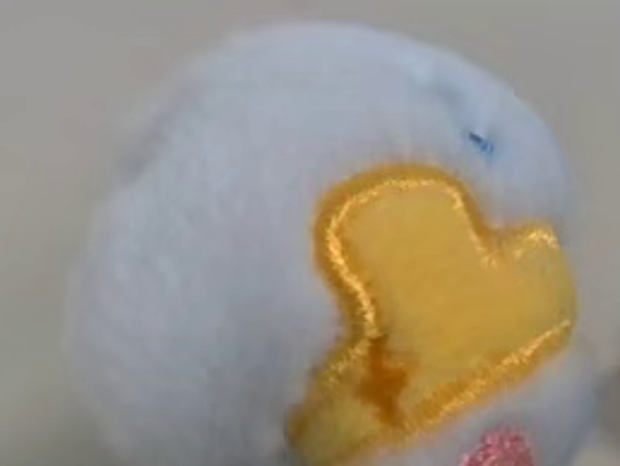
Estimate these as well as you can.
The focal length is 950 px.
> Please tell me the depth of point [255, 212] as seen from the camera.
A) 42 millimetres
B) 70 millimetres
B
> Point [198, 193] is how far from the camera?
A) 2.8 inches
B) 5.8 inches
A
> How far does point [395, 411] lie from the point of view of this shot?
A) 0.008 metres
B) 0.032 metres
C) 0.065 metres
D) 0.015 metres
C
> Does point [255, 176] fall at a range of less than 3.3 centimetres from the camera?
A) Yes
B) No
B
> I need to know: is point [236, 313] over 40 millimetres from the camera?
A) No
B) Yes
B
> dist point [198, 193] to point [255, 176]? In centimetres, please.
0.4 centimetres
